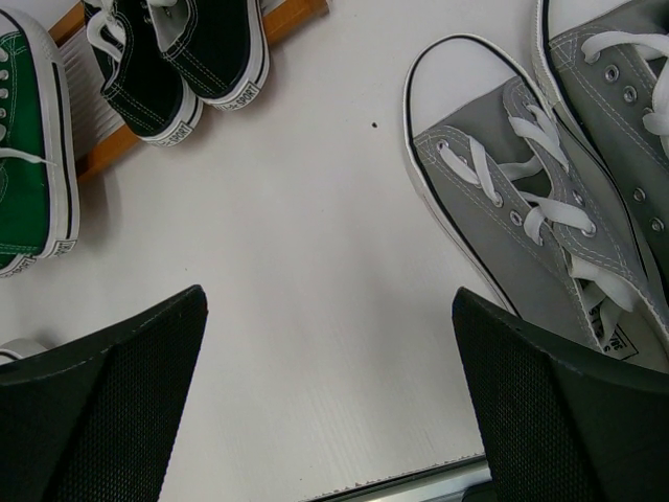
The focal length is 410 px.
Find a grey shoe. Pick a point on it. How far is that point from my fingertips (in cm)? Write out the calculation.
Where the fingertips would meet: at (328, 300), depth ≈ 14.9 cm
Grey shoe: at (491, 169), depth ≈ 22.5 cm
Forward = object depth - fingertip depth = 22.5 - 14.9 = 7.6 cm
Right of the fingertips ≈ 8.9 cm
Down from the fingertips ≈ -6.2 cm
Total distance = √(forward² + right² + down²) = √(7.6² + 8.9² + (-6.2)²) = 13.2 cm
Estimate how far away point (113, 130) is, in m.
0.41
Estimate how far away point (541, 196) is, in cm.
20.8
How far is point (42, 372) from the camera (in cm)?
7.5
